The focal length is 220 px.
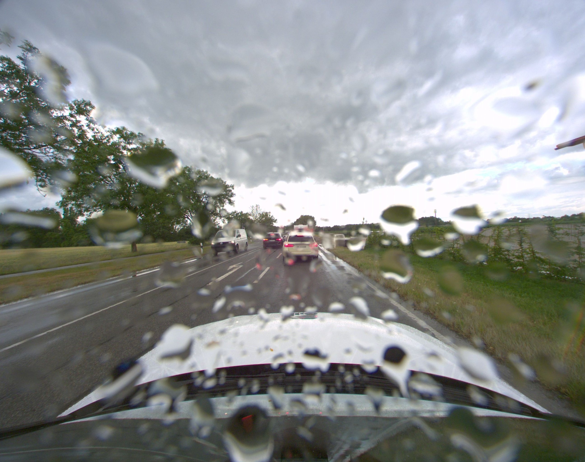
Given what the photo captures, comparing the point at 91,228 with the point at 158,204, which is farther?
the point at 91,228

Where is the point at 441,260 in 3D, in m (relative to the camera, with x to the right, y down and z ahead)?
(7.14, 1.51, 10.78)

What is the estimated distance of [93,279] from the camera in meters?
8.47

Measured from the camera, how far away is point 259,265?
9.88 meters

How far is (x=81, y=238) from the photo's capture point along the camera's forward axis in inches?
2842

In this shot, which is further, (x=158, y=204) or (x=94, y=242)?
(x=94, y=242)

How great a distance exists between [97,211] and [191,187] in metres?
13.4

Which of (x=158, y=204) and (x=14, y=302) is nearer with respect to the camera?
(x=14, y=302)

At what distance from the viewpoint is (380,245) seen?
19966mm

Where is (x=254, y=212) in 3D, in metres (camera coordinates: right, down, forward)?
(-15.22, -6.08, 78.55)

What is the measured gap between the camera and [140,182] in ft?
60.4

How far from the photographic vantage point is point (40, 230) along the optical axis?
234 feet

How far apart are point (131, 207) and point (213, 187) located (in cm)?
1572

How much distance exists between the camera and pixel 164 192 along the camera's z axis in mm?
22807

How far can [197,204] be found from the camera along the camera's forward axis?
3073 centimetres

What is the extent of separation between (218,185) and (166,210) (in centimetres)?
1586

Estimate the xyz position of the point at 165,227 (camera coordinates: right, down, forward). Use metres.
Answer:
(-45.88, -0.88, 76.86)

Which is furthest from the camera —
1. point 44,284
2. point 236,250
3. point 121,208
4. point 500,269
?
point 121,208

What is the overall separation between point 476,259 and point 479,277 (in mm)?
1917

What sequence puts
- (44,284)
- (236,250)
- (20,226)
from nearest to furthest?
(44,284)
(236,250)
(20,226)

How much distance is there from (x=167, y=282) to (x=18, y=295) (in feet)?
12.8

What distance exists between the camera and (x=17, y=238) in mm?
70094

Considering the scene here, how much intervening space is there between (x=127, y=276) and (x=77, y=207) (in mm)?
16606
